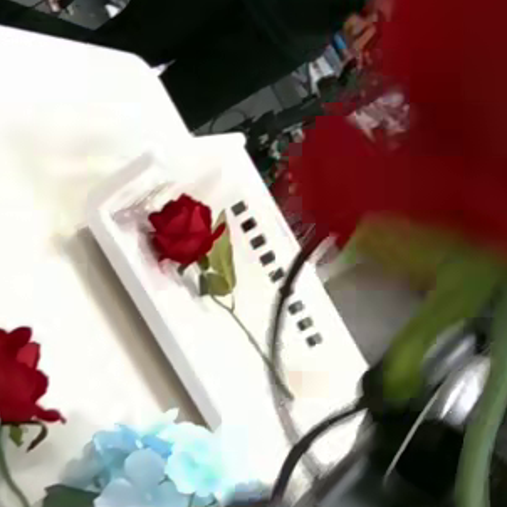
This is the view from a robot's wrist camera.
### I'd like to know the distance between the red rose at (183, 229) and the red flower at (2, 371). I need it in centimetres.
35.0

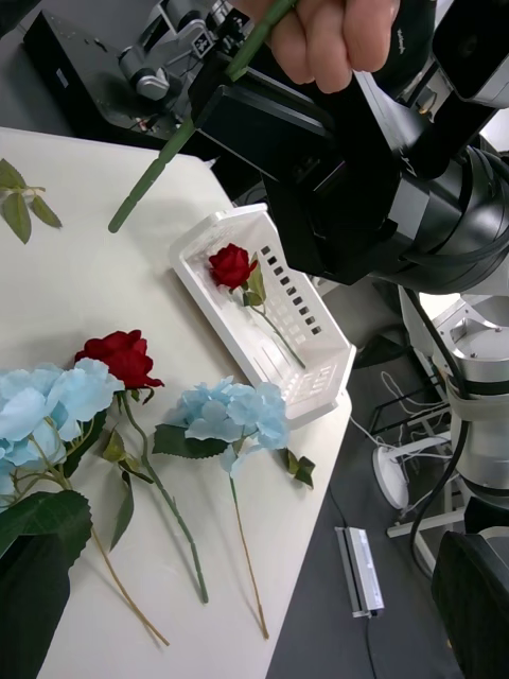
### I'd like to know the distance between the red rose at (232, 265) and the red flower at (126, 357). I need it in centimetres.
35.0

